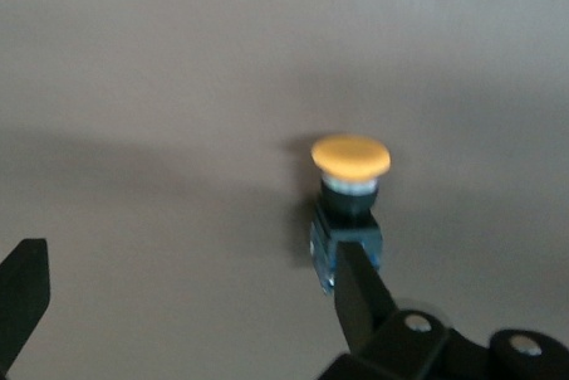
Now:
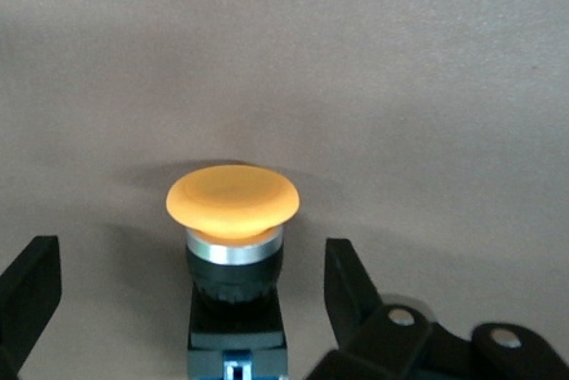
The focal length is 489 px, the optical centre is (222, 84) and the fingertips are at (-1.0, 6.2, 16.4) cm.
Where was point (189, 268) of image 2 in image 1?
[323, 195]
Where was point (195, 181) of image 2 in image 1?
[325, 144]
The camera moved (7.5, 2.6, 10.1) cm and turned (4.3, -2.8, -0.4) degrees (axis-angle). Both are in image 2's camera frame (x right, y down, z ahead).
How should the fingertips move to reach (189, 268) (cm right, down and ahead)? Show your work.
Same point in image 1: (323, 195)
Lens distortion: small
With the camera's turn undone = (323, 195) rotated by (-4.3, 2.8, 0.4) degrees = (350, 237)
Disparity in x = 350 − 189 = 161 px
Pixels from centre = 350 − 222 = 128 px
Depth = (focal length × move right − pixels from centre × move ahead) / disparity = (489 × 7.5 − 128 × 10.1) / 161 = (3667.5 − 1292.8) / 161 = 2374.7 / 161 = 14.7 cm
Right of the camera = (x − centre x) × depth / focal length = (189 − 222) × 14.7 / 489 = -1.0 cm
Down from the camera = (y − centre y) × depth / focal length = (268 − 84) × 14.7 / 489 = 5.5 cm
Offset = (right, down, depth) − fingertips = (-1.0, 5.5, 14.7) − (-1.0, 6.2, 16.4) = (0.0, -0.7, -1.7) cm
Would closing now pinch that exact spot? yes
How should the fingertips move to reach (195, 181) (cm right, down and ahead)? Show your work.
Same point in image 1: (325, 144)
Lens distortion: small
With the camera's turn undone = (325, 144) rotated by (-4.3, 2.8, 0.4) degrees = (351, 183)
Disparity in x = 351 − 195 = 156 px
Pixels from centre = 351 − 222 = 129 px
Depth = (focal length × move right − pixels from centre × move ahead) / disparity = (489 × 7.5 − 129 × 10.1) / 156 = (3667.5 − 1302.9) / 156 = 2364.6 / 156 = 15.2 cm
Right of the camera = (x − centre x) × depth / focal length = (195 − 222) × 15.2 / 489 = -0.8 cm
Down from the camera = (y − centre y) × depth / focal length = (181 − 84) × 15.2 / 489 = 3.0 cm
Offset = (right, down, depth) − fingertips = (-0.8, 3.0, 15.2) − (-1.0, 6.2, 16.4) = (0.2, -3.2, -1.2) cm
Would closing now pinch that exact spot? no
